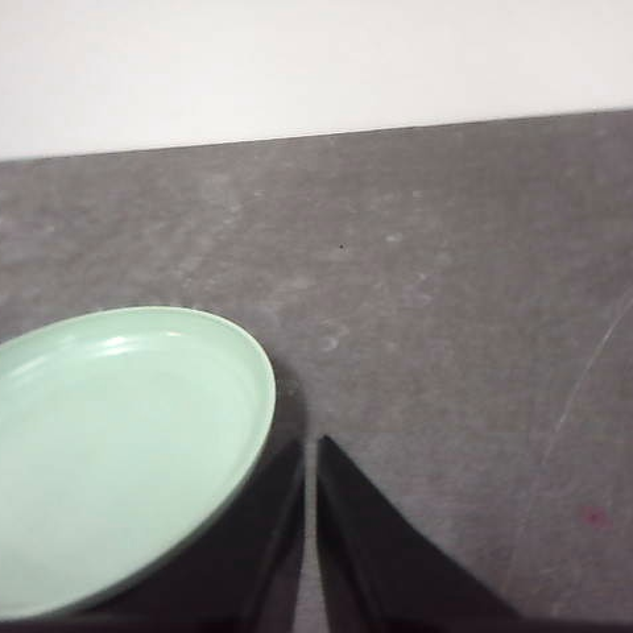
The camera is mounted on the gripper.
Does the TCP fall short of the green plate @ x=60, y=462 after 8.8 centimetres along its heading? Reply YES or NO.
YES
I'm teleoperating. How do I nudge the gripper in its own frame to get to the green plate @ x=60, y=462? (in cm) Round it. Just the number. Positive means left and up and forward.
(13, -11, 15)
